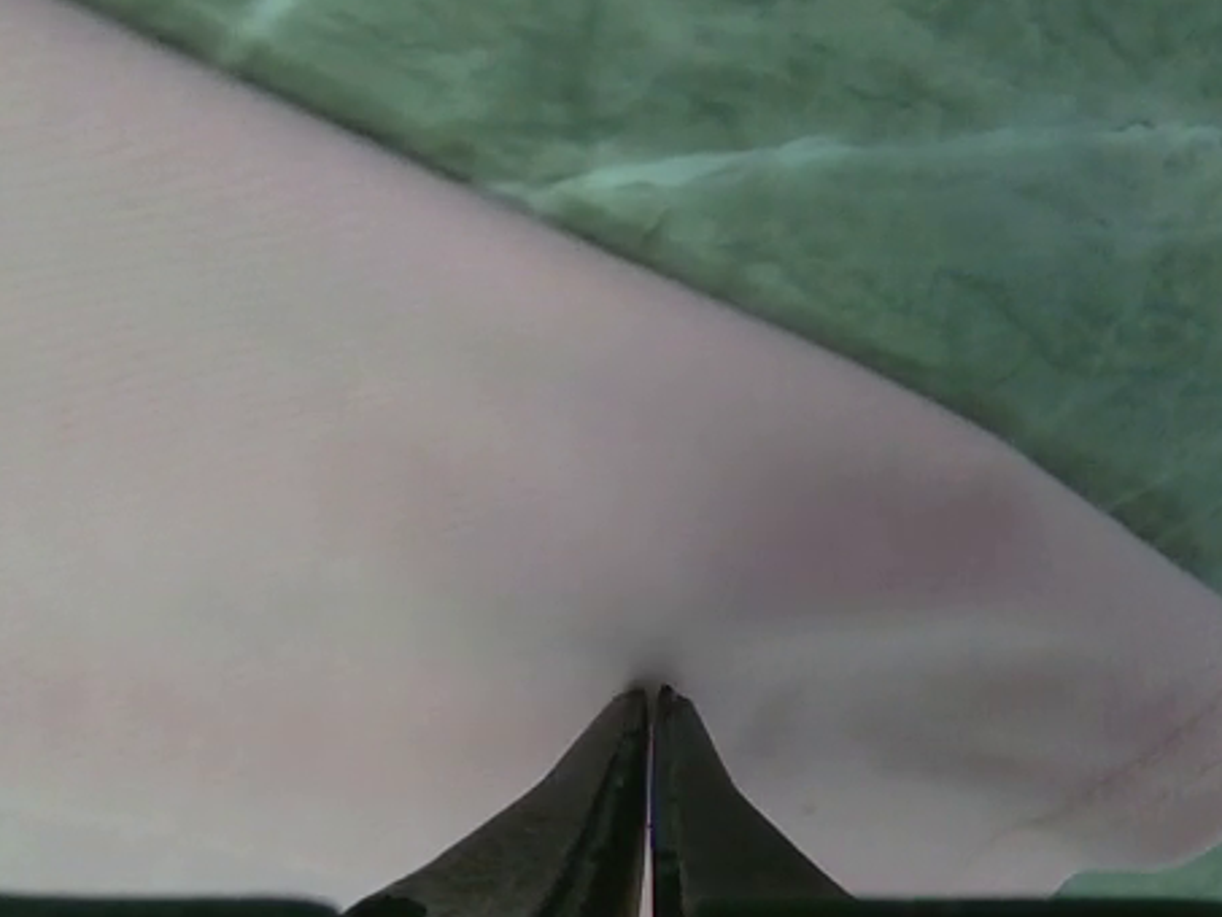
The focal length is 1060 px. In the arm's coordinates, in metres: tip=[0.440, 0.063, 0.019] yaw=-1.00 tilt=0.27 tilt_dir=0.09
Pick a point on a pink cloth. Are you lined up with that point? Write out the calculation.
Pink cloth: pixel (343, 486)
Going straight down, the gripper lands at: (646, 699)
Error right in the picture ~ -0.035 m
Error up in the picture ~ 0.039 m
Picture right, in the arm's axes = (cos(yaw), sin(yaw)) = (cos(-1.00), sin(-1.00)) = (0.540, -0.841)
Picture up, in the arm's axes = (-sin(yaw), cos(yaw)) = (0.841, 0.540)
Move = error right * picture right + error up * picture up = -0.035 * (0.540, -0.841) + 0.039 * (0.841, 0.540) = (0.014, 0.050) m
Target = tip + move = (0.440, 0.063) + (0.014, 0.050) = (0.454, 0.113) m
Length of the move = sqrt(0.014**2 + 0.050**2) = 0.052 m
Lined up (within 0.02 m)? 0.052 >= 0.02, so no
